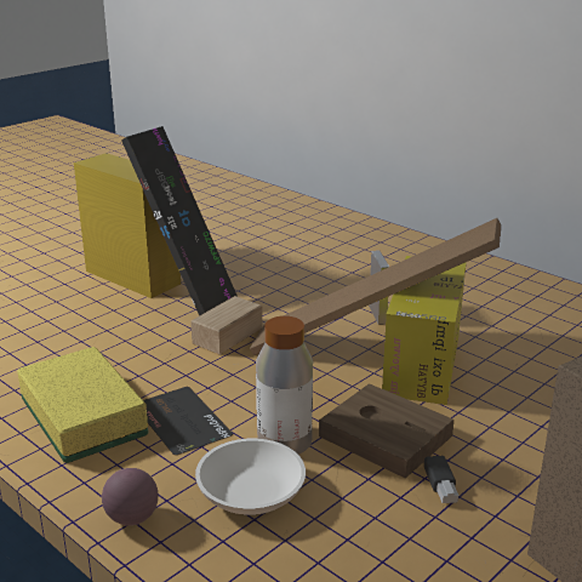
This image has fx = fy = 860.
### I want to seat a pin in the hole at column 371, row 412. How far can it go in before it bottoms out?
6 mm.

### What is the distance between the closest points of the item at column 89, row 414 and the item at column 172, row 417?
5 mm.

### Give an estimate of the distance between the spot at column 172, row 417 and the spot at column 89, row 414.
77 mm.

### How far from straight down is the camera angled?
63 deg.

